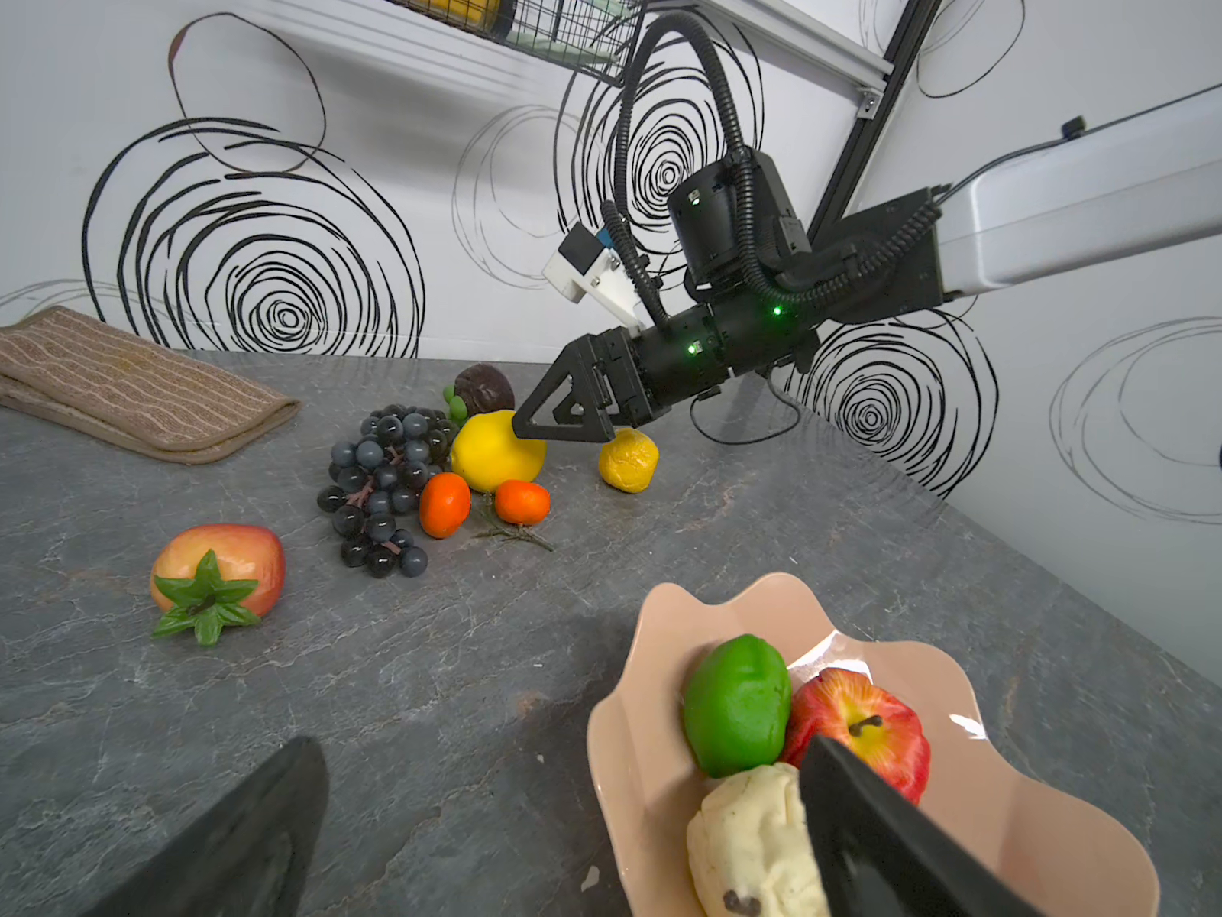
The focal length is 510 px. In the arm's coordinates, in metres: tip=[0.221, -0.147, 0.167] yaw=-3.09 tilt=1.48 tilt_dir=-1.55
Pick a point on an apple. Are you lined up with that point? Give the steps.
Apple: at (842, 708)
Where the gripper would land if it went straight down: below the image
Offset right in the image ~ 0.165 m
Offset up in the image ~ 0.097 m
Image right, in the arm's axes = (cos(yaw), sin(yaw)) = (cos(-3.09), sin(-3.09)) = (-0.999, -0.052)
Image up, in the arm's axes = (-sin(yaw), cos(yaw)) = (0.052, -0.999)
Move = offset right * image right + offset up * image up = 0.165 * (-0.999, -0.052) + 0.097 * (0.052, -0.999) = (-0.160, -0.105) m
New position = tip + move = (0.221, -0.147) + (-0.160, -0.105) = (0.061, -0.252) m
Distance to move = sqrt((-0.160)**2 + (-0.105)**2) = 0.191 m
Lined up (within 0.02 m)? 0.191 >= 0.02, so no
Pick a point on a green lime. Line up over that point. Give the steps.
Green lime: at (735, 701)
Where the gripper would land if it went straight down: below the image
Offset right in the image ~ 0.115 m
Offset up in the image ~ 0.100 m
Image right, in the arm's axes = (cos(yaw), sin(yaw)) = (cos(-3.09), sin(-3.09)) = (-0.999, -0.052)
Image up, in the arm's axes = (-sin(yaw), cos(yaw)) = (0.052, -0.999)
Move = offset right * image right + offset up * image up = 0.115 * (-0.999, -0.052) + 0.100 * (0.052, -0.999) = (-0.110, -0.106) m
New position = tip + move = (0.221, -0.147) + (-0.110, -0.106) = (0.111, -0.253) m
Distance to move = sqrt((-0.110)**2 + (-0.106)**2) = 0.153 m
Lined up before moving (within 0.02 m)? 0.153 >= 0.02, so no
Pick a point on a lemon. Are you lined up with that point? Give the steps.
Lemon: at (628, 456)
Where the gripper would land if it went straight down: below the image
Offset right in the image ~ 0.099 m
Offset up in the image ~ 0.347 m
Image right, in the arm's axes = (cos(yaw), sin(yaw)) = (cos(-3.09), sin(-3.09)) = (-0.999, -0.052)
Image up, in the arm's axes = (-sin(yaw), cos(yaw)) = (0.052, -0.999)
Move = offset right * image right + offset up * image up = 0.099 * (-0.999, -0.052) + 0.347 * (0.052, -0.999) = (-0.081, -0.352) m
New position = tip + move = (0.221, -0.147) + (-0.081, -0.352) = (0.140, -0.499) m
Distance to move = sqrt((-0.081)**2 + (-0.352)**2) = 0.361 m
Lined up (within 0.02 m)? 0.361 >= 0.02, so no
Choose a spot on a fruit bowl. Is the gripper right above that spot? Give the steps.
Fruit bowl: at (1055, 848)
Where the gripper would land if it went straight down: below the image
Offset right in the image ~ 0.272 m
Offset up in the image ~ 0.059 m
Image right, in the arm's axes = (cos(yaw), sin(yaw)) = (cos(-3.09), sin(-3.09)) = (-0.999, -0.052)
Image up, in the arm's axes = (-sin(yaw), cos(yaw)) = (0.052, -0.999)
Move = offset right * image right + offset up * image up = 0.272 * (-0.999, -0.052) + 0.059 * (0.052, -0.999) = (-0.269, -0.073) m
New position = tip + move = (0.221, -0.147) + (-0.269, -0.073) = (-0.048, -0.220) m
Distance to move = sqrt((-0.269)**2 + (-0.073)**2) = 0.279 m
Lined up (within 0.02 m)? 0.279 >= 0.02, so no
